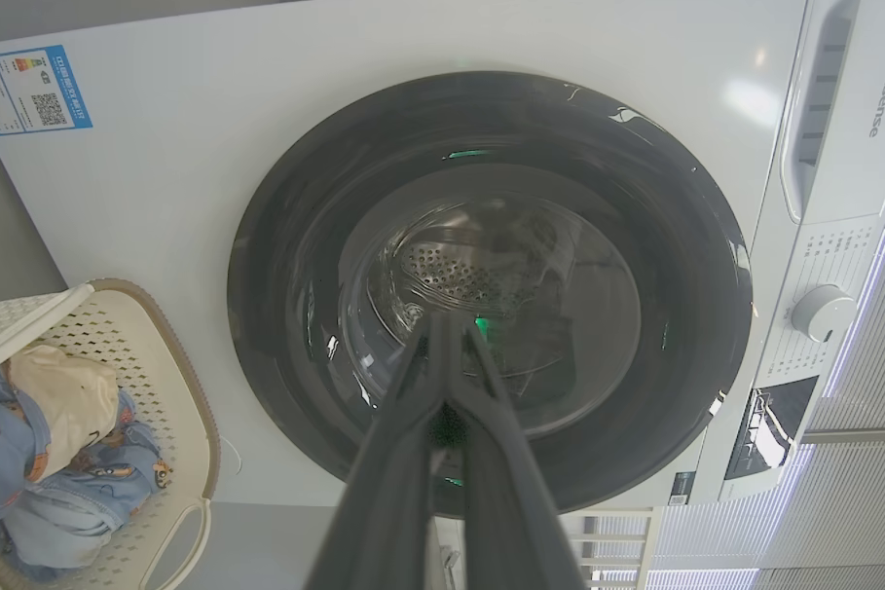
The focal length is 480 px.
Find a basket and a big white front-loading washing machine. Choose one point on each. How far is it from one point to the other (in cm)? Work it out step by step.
Basket: at (101, 320), depth ≈ 46.2 cm
Big white front-loading washing machine: at (586, 158), depth ≈ 37.7 cm
Offset in the image plane ≈ 47.4 cm
Depth offset = 46.2 - 37.7 = 8.5 cm
Total distance = √(offset in the image plane² + depth offset²) = √(47.4² + 8.5²) = 48.2 cm
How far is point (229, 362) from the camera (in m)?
0.52
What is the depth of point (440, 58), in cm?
36.0
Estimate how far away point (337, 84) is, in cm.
37.3
